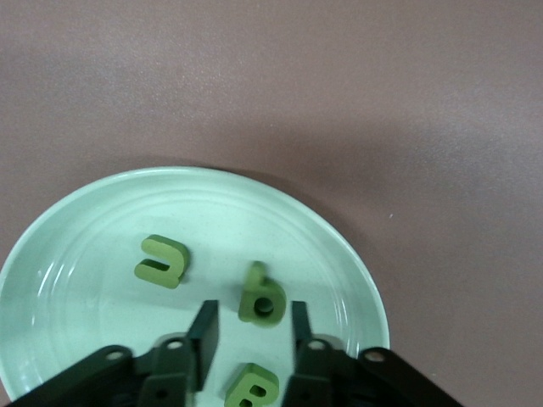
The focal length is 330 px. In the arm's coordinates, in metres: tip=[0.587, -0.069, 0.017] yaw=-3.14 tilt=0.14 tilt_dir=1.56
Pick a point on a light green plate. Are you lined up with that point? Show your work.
Light green plate: at (74, 300)
Spot straight below the gripper: (254, 319)
Gap right in the image ≈ -0.100 m
Gap up in the image ≈ 0.008 m
Image right, in the arm's axes = (cos(yaw), sin(yaw)) = (cos(-3.14), sin(-3.14)) = (-1.000, -0.002)
Image up, in the arm's axes = (-sin(yaw), cos(yaw)) = (0.002, -1.000)
Move = gap right × image right + gap up × image up = -0.100 × (-1.000, -0.002) + 0.008 × (0.002, -1.000) = (0.100, -0.008) m
Target = tip + move = (0.587, -0.069) + (0.100, -0.008) = (0.687, -0.077) m
Length of the move = √(0.100² + (-0.008)²) = 0.100 m
Lined up (within 0.02 m)? 0.100 ≥ 0.02, so no
